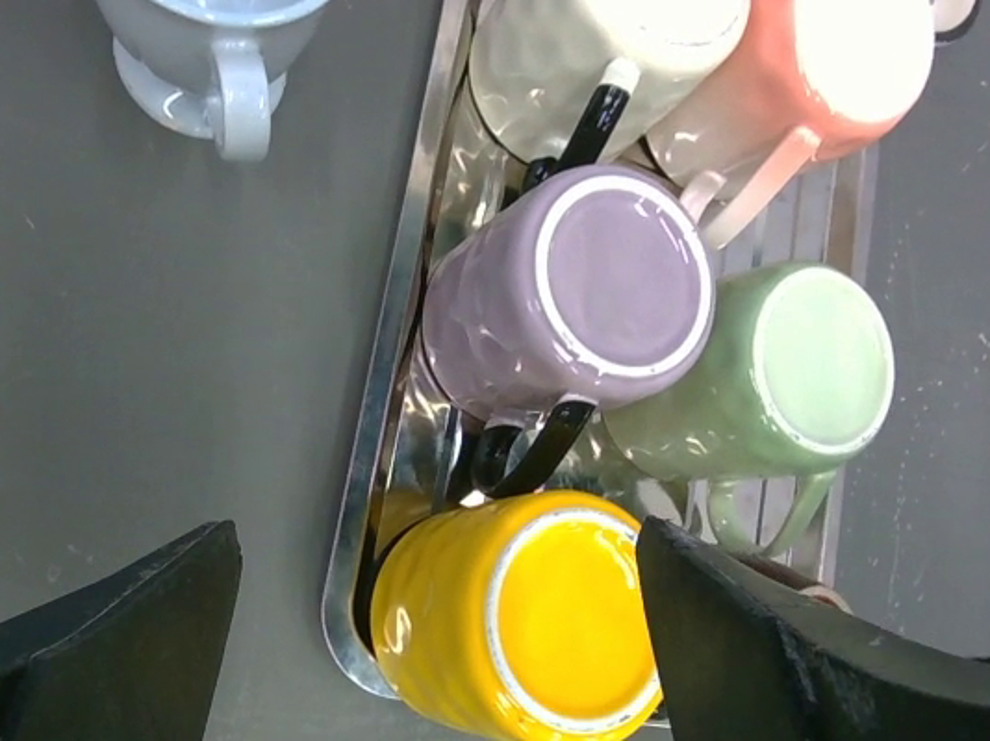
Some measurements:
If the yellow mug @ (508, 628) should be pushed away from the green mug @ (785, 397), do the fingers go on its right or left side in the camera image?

right

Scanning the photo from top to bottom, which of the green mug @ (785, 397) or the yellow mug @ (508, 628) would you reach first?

the green mug

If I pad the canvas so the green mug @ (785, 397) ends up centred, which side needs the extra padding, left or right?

right

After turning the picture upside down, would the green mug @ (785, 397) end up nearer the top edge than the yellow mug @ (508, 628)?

no

